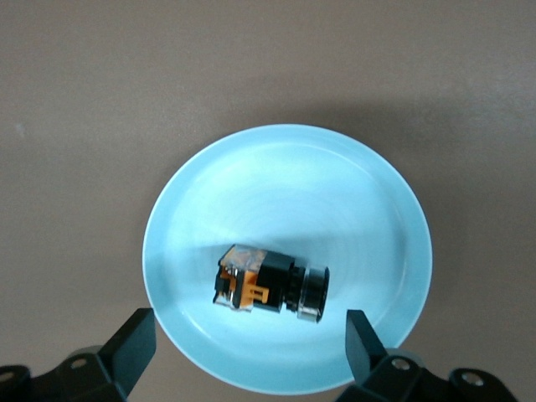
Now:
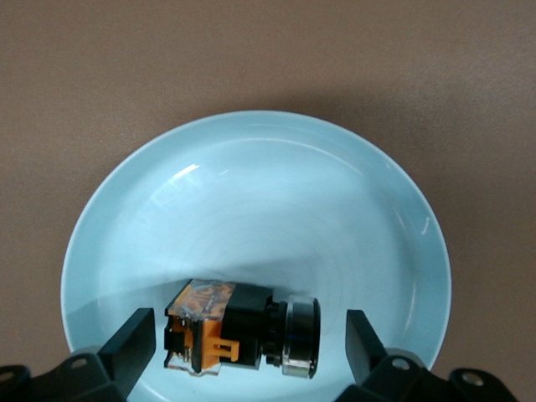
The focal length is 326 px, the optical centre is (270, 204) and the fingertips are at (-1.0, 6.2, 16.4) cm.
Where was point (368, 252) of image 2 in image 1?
[371, 237]
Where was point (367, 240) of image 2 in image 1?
[371, 228]
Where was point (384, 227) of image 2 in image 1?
[385, 219]
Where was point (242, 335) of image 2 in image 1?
[271, 285]
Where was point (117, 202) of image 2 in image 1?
[187, 181]
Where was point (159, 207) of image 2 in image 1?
[216, 188]
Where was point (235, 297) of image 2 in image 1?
[267, 259]
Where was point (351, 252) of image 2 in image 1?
[357, 235]
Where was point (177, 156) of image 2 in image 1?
[233, 152]
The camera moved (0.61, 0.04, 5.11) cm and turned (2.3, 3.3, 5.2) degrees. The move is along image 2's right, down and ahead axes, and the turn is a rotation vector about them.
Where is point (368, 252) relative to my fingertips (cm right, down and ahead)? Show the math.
In image 1: (371, 237)
Lens distortion: small
Corrected for the turn = (371, 237) rotated by (-2.3, -3.3, -5.2) degrees = (354, 241)
Parallax in x = 354 - 368 = -14 px
Pixels from centre = 354 - 270 = 84 px
Depth = (focal length × move right - pixels from centre × move ahead) / parallax = (326 × 0.61 - 84 × 5.11) / (-14) = (198.86 - 429.24) / (-14) = -230.38 / (-14) = 16.5 cm
Right of the camera = (x - centre x) × depth / focal length = (368 - 270) × 16.5 / 326 = 5.0 cm
Down from the camera = (y - centre y) × depth / focal length = (252 - 204) × 16.5 / 326 = 2.4 cm
From the fingertips = (right, down, depth) - fingertips = (5.0, 2.4, 16.5) - (-1.0, 6.2, 16.4) = (6.0, -3.8, 0.1) cm
Between the fingers? no
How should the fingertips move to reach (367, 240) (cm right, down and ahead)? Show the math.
In image 1: (371, 228)
Lens distortion: small, but the shift is too small to rely on once the turn is undone
Depth ≈ 16.1 cm
Right of the camera = (x - centre x) × depth / focal length = (367 - 270) × 16.1 / 326 = 4.8 cm
Down from the camera = (y - centre y) × depth / focal length = (240 - 204) × 16.1 / 326 = 1.8 cm
From the fingertips = (right, down, depth) - fingertips = (4.8, 1.8, 16.1) - (-1.0, 6.2, 16.4) = (5.8, -4.4, -0.3) cm
Between the fingers? no
